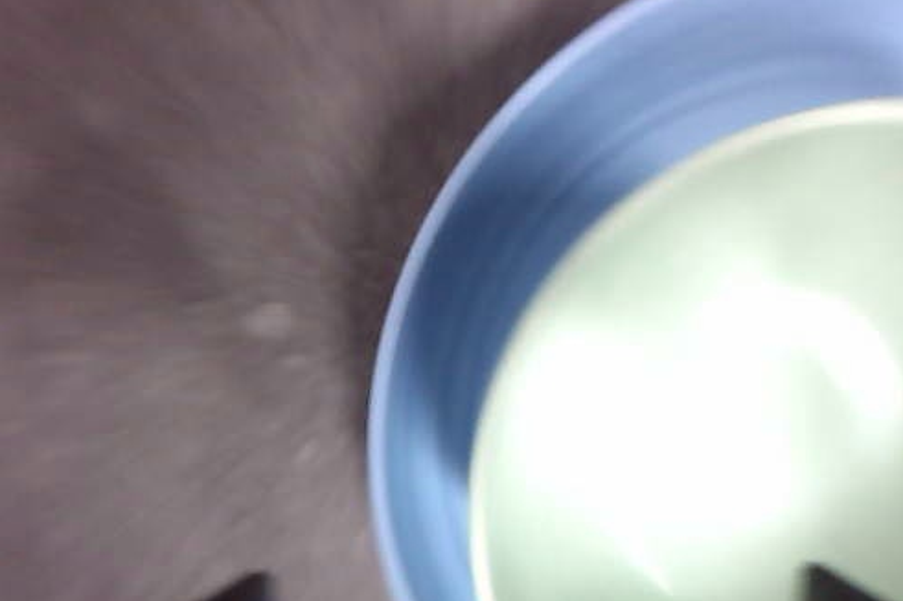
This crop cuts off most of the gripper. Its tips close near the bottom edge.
**Question:** Fingertips: closer than 50mm to the pale green ridged bowl at (802,465)? Answer yes or no.
**Answer:** No

